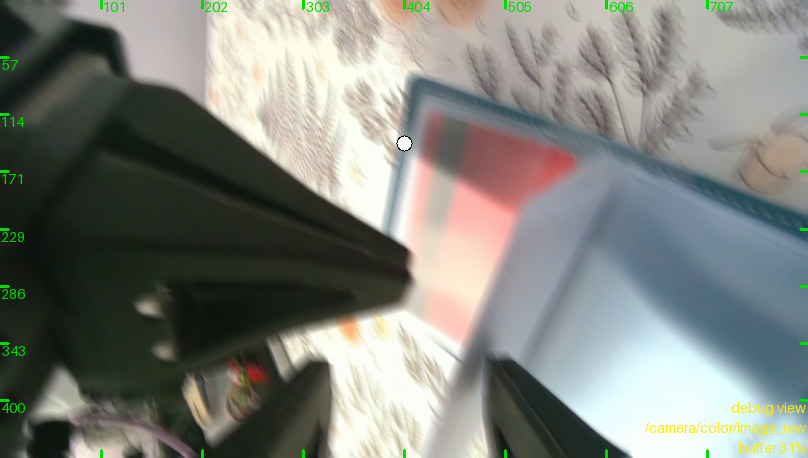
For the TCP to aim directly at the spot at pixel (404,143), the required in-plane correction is 6 mm left and 27 mm up.
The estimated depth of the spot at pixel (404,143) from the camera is 193 mm.
